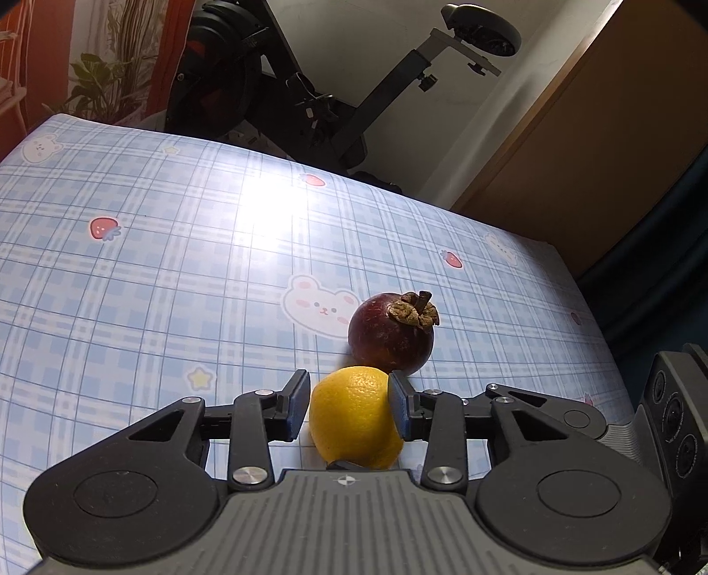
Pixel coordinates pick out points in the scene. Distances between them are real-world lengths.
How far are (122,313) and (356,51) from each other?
3.944 feet

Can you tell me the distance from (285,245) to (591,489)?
249mm

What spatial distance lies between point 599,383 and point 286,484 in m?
0.49

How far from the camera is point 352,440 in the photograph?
140 mm

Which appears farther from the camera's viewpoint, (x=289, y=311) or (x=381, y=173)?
(x=381, y=173)

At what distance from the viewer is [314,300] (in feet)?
0.79

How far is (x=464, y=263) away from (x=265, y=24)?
82.8 centimetres

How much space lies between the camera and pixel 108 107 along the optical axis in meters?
0.52

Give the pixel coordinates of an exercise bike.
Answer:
(309,88)

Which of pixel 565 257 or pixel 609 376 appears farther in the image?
pixel 565 257

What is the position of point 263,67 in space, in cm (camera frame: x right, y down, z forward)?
(-24.8, -68.1, 76.2)

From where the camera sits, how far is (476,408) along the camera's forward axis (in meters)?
0.09

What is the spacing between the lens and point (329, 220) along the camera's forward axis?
0.976 ft

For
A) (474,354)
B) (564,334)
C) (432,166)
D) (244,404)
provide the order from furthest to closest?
(432,166)
(564,334)
(474,354)
(244,404)

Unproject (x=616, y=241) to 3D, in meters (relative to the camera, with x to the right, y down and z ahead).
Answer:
(0.546, -0.126, 0.504)

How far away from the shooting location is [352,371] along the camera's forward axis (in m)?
0.16

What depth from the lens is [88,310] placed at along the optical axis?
0.528ft

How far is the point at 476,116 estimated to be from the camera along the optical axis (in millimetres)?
859
